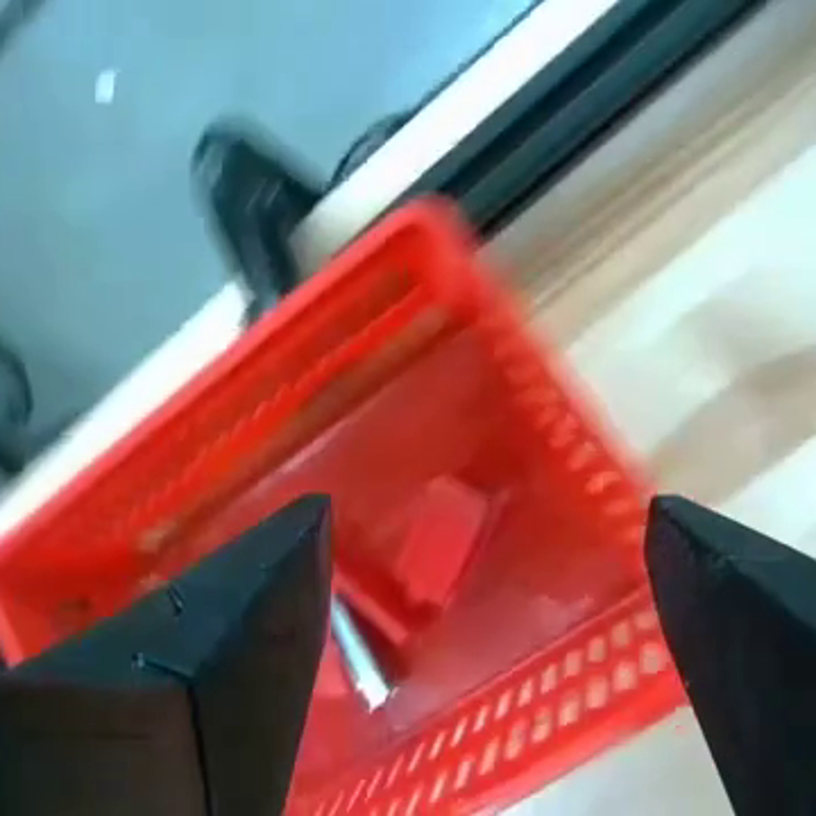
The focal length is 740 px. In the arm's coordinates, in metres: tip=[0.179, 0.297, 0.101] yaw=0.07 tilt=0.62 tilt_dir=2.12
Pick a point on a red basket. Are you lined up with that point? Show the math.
Red basket: at (388, 400)
Where the gripper would land if it went straight down: (578, 550)
Offset right in the image ≈ -0.052 m
Offset up in the image ≈ 0.044 m
Image right, in the arm's axes = (cos(yaw), sin(yaw)) = (cos(0.07), sin(0.07)) = (0.998, 0.070)
Image up, in the arm's axes = (-sin(yaw), cos(yaw)) = (-0.070, 0.998)
Move = offset right × image right + offset up × image up = -0.052 × (0.998, 0.070) + 0.044 × (-0.070, 0.998) = (-0.055, 0.040) m
Goal = tip + move = (0.179, 0.297) + (-0.055, 0.040) = (0.124, 0.337) m
Length of the move = √((-0.055)² + 0.040²) = 0.068 m
Lined up (within 0.02 m)? 0.068 ≥ 0.02, so no
